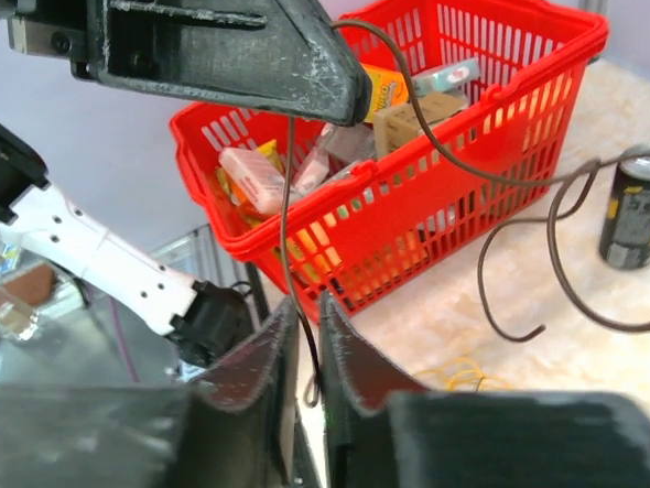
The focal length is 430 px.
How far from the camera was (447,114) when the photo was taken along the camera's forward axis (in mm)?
547

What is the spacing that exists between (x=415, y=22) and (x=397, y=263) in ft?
1.256

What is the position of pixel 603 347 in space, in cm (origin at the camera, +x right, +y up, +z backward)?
(30.0, -11.2, -46.3)

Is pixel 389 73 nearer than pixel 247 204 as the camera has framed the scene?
No

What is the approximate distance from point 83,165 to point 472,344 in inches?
24.08

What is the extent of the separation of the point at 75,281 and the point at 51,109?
0.330 meters

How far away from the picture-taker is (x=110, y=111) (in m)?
0.614

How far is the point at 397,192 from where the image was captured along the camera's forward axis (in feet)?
1.467

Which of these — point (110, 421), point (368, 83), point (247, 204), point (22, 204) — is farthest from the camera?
point (247, 204)

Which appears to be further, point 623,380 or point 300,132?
point 300,132

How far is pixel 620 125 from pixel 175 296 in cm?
68.4

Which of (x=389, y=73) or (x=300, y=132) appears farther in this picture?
(x=300, y=132)

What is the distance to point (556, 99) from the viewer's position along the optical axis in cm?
47.5

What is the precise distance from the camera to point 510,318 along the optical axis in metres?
0.515

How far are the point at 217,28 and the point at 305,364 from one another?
9.9 cm

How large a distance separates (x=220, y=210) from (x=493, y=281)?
0.350m

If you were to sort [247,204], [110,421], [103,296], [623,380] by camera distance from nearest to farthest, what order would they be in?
[110,421] → [623,380] → [247,204] → [103,296]

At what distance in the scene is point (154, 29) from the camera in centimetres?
13.5

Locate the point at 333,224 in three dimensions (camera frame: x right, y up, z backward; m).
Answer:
(0.008, 0.020, -0.438)

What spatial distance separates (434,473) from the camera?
0.099 feet

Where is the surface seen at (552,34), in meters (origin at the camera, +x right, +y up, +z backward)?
(0.256, 0.235, -0.483)

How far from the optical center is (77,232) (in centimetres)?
42.8

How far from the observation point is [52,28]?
0.125 meters
